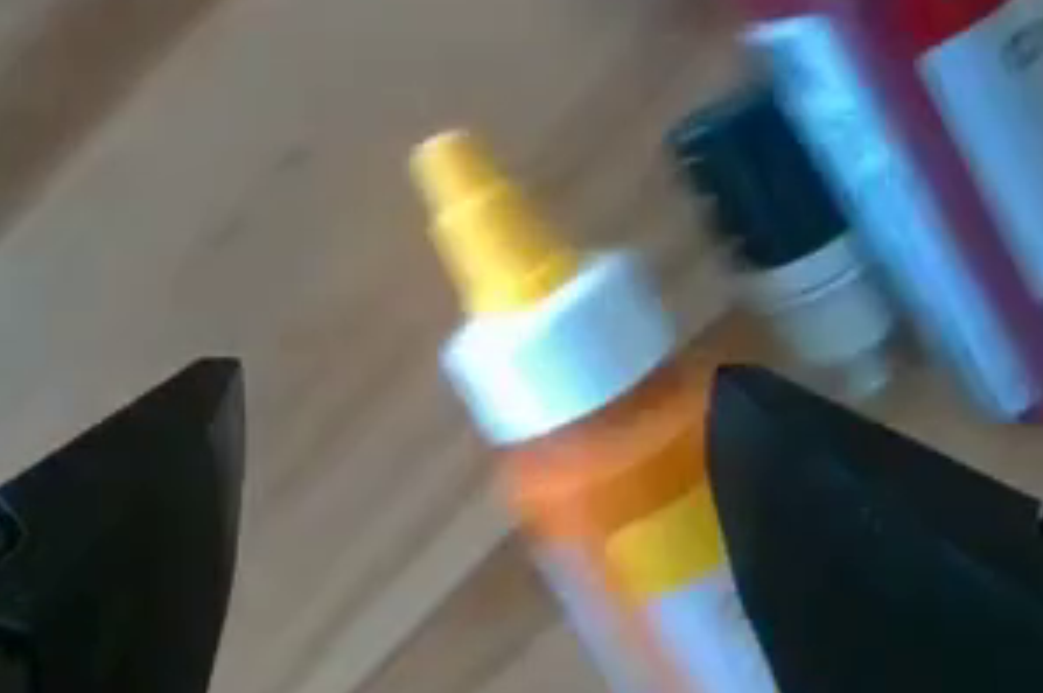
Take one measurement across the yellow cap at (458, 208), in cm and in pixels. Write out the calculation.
True size ~ 2.5 cm
Endpoints: (415, 159), (537, 299)
Apparent size = sqrt((537 - 415)**2 + (299 - 159)**2) = 186 px
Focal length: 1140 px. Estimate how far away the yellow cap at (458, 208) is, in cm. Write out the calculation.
Distance from the camera = focal length * true size / apparent size = 1140 * 2.5 / 186 = 15.3 cm
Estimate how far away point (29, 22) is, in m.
0.17
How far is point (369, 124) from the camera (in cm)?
17.1
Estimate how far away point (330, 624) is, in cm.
17.7
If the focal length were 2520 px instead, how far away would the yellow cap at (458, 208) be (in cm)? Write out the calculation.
Distance from the camera = focal length * true size / apparent size = 2520 * 2.5 / 186 = 33.9 cm
